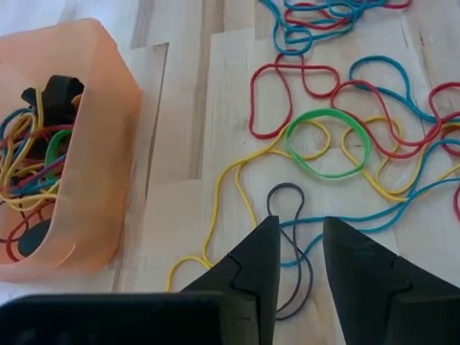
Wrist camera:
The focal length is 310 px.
<question>Determine the axial distance between the fingertips and the translucent orange bin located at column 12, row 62. Answer in millimeters.</question>
<answer>Approximately 180 mm.</answer>
<question>Distance and direction, both horizontal and vertical, from the gripper's aim to the translucent orange bin? Answer in millimeters.</question>
<answer>232 mm to the left, then 56 mm up.</answer>
